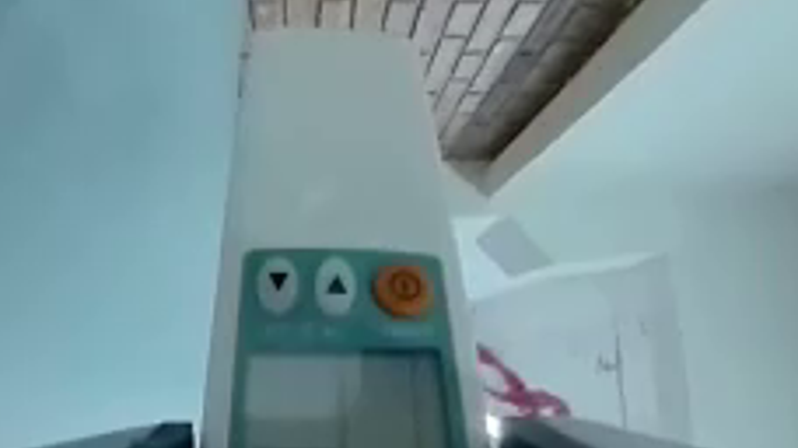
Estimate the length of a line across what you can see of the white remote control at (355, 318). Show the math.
Physical size: about 4.6 cm
Endpoints: (215, 318), (463, 318)
Size in the image = 463 - 215 = 248 px
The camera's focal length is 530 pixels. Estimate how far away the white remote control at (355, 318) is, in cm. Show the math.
Depth = focal length * physical size / size in the image = 530 * 4.6 / 248 = 9.8 cm
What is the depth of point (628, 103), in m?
0.963
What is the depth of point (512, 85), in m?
1.183
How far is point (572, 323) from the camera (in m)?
3.898
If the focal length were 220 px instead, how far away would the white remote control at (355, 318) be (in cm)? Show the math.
Depth = focal length * physical size / size in the image = 220 * 4.6 / 248 = 4.1 cm
